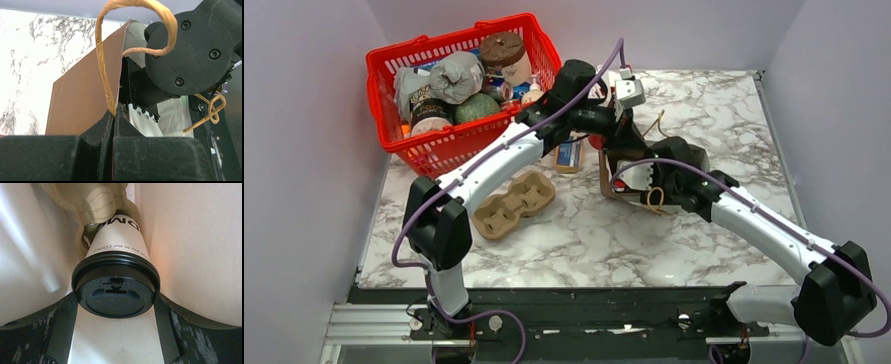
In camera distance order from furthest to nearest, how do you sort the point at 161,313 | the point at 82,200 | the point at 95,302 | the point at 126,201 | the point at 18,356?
the point at 126,201
the point at 82,200
the point at 95,302
the point at 161,313
the point at 18,356

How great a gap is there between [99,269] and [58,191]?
0.104m

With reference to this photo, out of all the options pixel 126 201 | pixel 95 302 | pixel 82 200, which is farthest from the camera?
pixel 126 201

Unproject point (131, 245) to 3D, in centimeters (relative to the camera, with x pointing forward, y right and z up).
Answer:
(15.2, 1.0, 2.9)

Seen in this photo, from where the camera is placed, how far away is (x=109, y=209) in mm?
191

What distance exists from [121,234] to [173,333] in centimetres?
11.7

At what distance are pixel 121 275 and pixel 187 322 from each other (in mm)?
61

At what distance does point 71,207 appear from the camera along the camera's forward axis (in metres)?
0.171

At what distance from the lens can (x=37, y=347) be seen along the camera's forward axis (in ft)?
0.241

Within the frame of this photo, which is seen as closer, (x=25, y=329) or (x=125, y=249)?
(x=25, y=329)

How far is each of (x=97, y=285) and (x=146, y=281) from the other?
4.2 cm

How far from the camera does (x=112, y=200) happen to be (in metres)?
0.185

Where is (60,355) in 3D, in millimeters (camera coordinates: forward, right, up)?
(100, -42, -56)

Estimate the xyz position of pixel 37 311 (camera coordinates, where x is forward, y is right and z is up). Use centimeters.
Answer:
(9.3, -5.4, -2.4)

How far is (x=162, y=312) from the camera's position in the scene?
4.38 inches

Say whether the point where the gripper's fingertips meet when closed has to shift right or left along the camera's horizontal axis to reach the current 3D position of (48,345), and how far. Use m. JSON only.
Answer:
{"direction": "left", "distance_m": 0.036}

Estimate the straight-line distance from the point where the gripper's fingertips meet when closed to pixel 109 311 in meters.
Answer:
0.021

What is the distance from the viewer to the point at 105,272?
0.396 ft

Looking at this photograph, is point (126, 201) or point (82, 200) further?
point (126, 201)

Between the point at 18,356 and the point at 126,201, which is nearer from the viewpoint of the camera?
the point at 18,356

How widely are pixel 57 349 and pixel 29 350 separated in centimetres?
3.0

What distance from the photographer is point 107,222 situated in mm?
196

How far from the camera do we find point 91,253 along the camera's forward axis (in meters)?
0.151

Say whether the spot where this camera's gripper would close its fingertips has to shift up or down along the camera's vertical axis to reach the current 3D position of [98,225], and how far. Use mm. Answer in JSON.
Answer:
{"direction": "up", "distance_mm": 86}

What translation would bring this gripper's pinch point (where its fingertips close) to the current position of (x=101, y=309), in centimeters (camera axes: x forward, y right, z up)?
(0.3, -1.5, -1.7)

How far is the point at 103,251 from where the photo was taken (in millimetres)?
133

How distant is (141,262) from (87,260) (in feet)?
0.155
